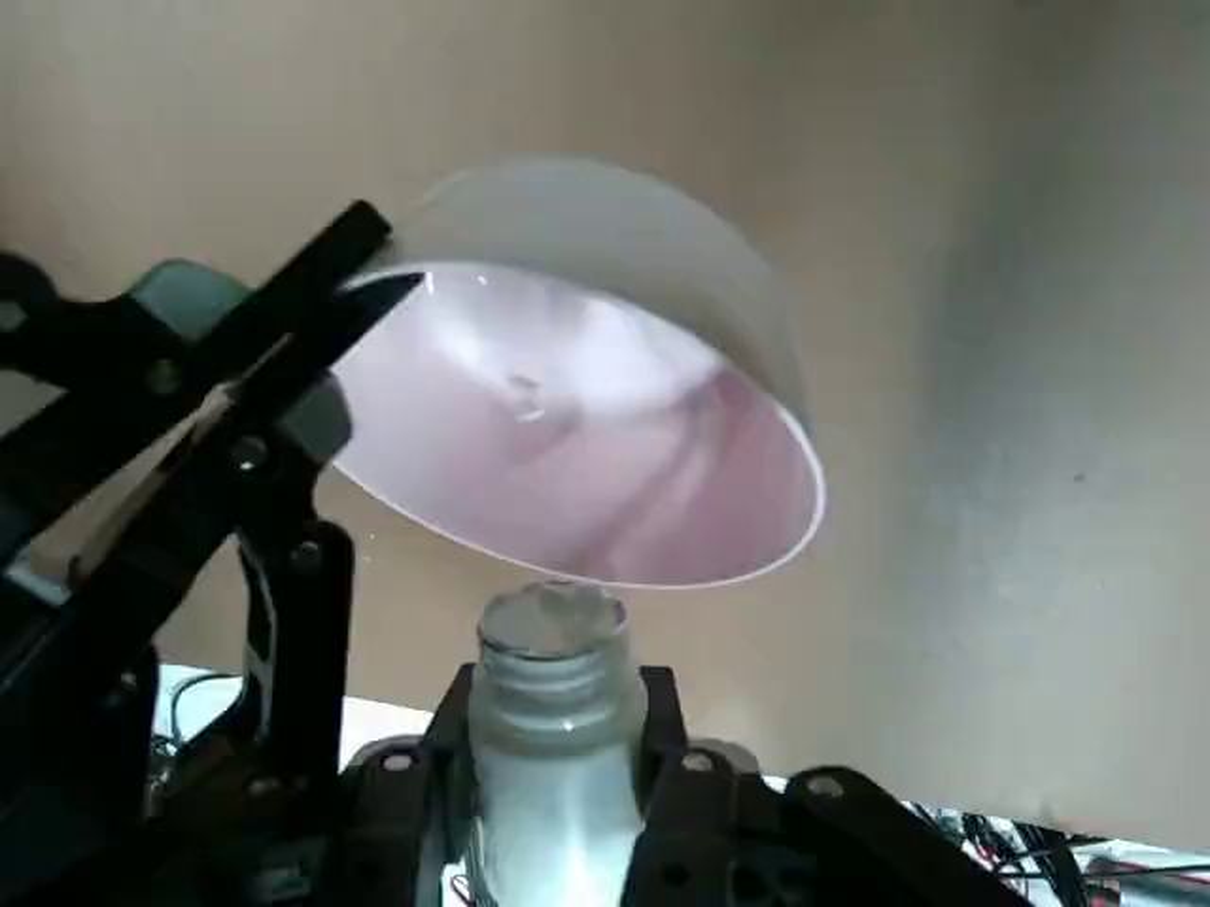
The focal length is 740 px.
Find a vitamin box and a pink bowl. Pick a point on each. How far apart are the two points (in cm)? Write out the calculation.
Vitamin box: pixel (549, 726), depth ~ 11.7 cm
Pink bowl: pixel (577, 427), depth ~ 20.7 cm
Offset in the image plane ~ 5.2 cm
Depth offset = 20.7 - 11.7 = 9.0 cm
Straight-line distance = sqrt(offset in the image plane**2 + depth offset**2) = sqrt(5.2**2 + 9.0**2) = 10.4 cm
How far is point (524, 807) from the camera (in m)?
0.119
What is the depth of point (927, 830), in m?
0.093
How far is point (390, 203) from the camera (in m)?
0.356
